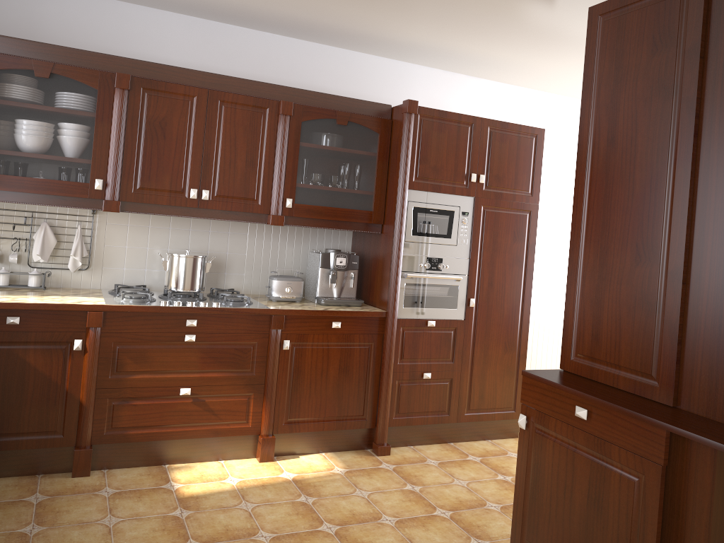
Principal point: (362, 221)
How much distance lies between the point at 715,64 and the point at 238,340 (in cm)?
246

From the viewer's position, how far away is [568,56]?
386 centimetres

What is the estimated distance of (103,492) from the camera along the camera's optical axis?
9.18ft

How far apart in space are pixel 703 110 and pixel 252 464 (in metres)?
2.65

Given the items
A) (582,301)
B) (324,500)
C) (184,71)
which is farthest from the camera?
(184,71)

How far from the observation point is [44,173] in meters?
2.99

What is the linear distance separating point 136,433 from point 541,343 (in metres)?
3.07

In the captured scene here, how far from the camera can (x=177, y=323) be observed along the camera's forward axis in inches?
124

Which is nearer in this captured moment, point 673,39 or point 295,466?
point 673,39

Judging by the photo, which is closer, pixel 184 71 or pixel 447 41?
pixel 184 71

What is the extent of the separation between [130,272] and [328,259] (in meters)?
1.14

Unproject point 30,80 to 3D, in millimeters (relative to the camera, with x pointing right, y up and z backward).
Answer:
(-1567, 668, -2956)

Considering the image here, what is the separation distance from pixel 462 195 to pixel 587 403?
195 centimetres

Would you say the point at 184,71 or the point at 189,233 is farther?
the point at 189,233

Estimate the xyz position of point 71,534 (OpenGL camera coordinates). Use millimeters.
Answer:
(-1121, -1210, -2414)

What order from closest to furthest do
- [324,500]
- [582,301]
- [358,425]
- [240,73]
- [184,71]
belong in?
1. [582,301]
2. [324,500]
3. [184,71]
4. [358,425]
5. [240,73]

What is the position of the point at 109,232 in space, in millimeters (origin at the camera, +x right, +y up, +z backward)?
(-1428, -61, -3540)

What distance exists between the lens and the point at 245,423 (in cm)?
331

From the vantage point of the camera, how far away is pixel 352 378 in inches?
140

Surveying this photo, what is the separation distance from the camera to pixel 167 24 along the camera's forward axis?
3.64 m

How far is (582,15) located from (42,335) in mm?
3042

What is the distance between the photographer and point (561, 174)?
489 cm

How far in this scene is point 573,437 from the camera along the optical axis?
6.83 feet
